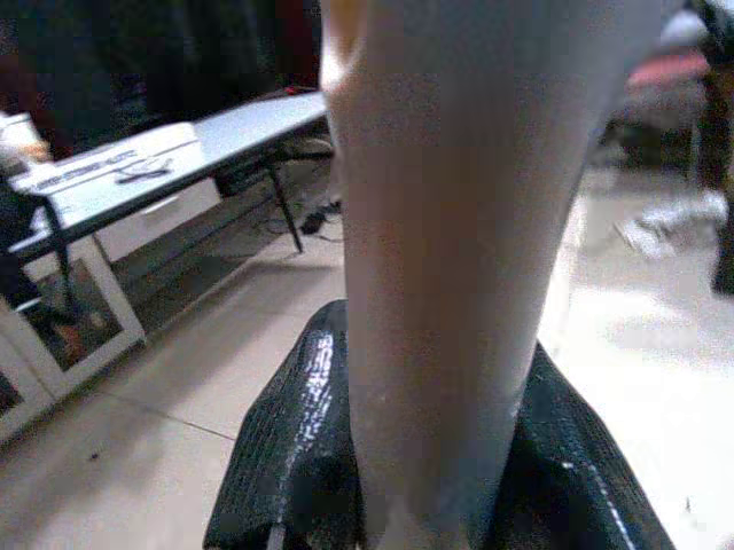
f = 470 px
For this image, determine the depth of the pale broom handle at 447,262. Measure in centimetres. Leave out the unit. 5.2
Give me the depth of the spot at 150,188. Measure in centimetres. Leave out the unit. 93.9
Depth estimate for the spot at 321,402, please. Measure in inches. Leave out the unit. 2.4
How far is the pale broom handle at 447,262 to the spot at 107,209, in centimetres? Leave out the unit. 93.0
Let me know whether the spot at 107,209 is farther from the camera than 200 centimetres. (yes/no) No.
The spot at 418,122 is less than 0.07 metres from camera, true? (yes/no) Yes.
